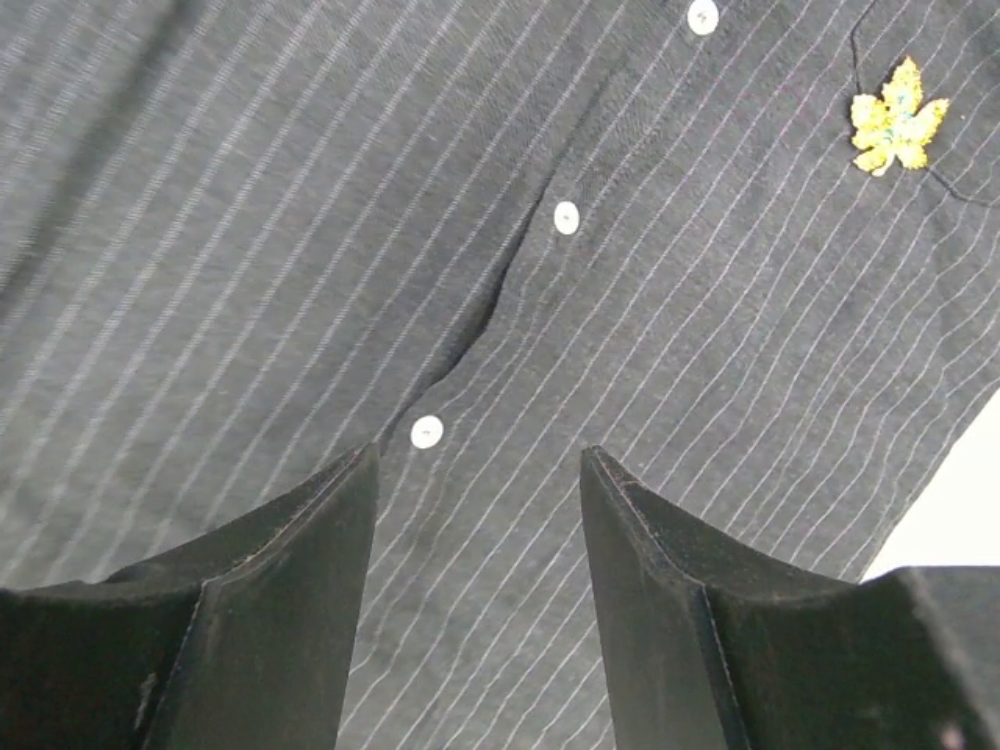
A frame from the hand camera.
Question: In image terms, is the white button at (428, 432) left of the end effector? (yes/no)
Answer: Yes.

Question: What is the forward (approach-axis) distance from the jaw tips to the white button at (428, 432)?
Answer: 5 centimetres.

